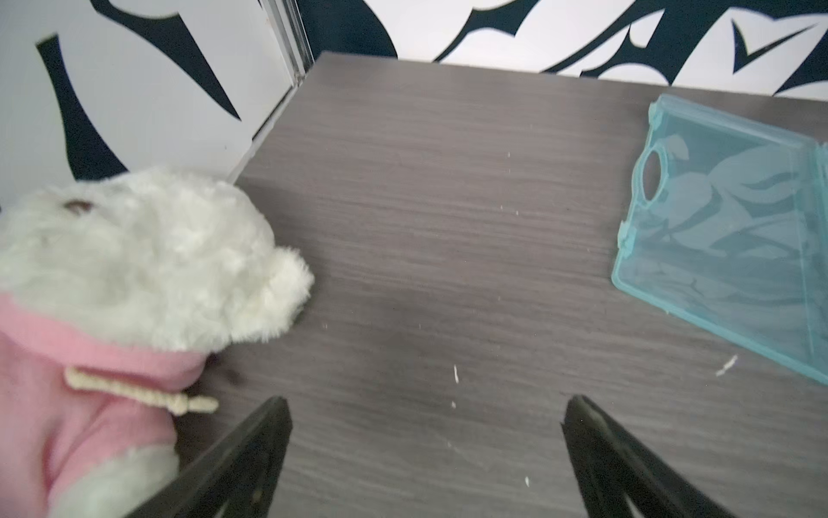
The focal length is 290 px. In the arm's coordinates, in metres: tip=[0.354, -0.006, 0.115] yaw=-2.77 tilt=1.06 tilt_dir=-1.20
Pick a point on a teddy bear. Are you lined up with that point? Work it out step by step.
Teddy bear: at (135, 270)
Where the gripper would land if lowered straight down: (419, 435)
Offset right in the image ≈ -0.144 m
Offset up in the image ≈ 0.064 m
Image right, in the arm's axes = (cos(yaw), sin(yaw)) = (cos(-2.77), sin(-2.77)) = (-0.932, -0.363)
Image up, in the arm's axes = (-sin(yaw), cos(yaw)) = (0.363, -0.932)
Move = offset right × image right + offset up × image up = -0.144 × (-0.932, -0.363) + 0.064 × (0.363, -0.932) = (0.157, -0.007) m
Goal = tip + move = (0.354, -0.006) + (0.157, -0.007) = (0.511, -0.013) m
Distance to move = √(0.157² + (-0.007)²) = 0.157 m
Lined up (within 0.02 m)? 0.157 ≥ 0.02, so no
